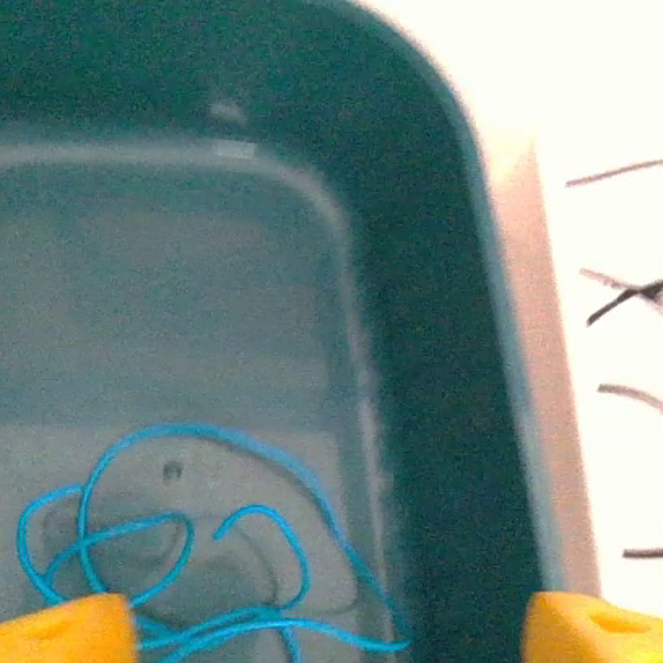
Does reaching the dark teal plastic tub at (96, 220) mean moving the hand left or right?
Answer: left
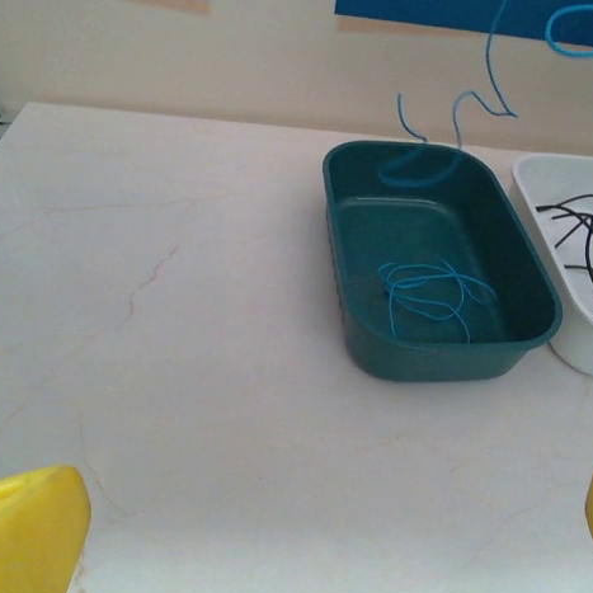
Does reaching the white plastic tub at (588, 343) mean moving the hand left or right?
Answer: right
